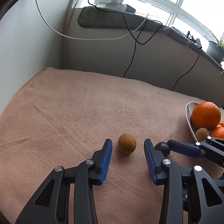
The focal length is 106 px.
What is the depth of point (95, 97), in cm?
18.8
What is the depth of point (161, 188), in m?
0.11
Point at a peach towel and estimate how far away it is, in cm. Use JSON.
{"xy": [70, 107], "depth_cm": 15.7}
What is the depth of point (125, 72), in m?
0.39
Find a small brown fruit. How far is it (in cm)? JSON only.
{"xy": [127, 143], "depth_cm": 12.7}
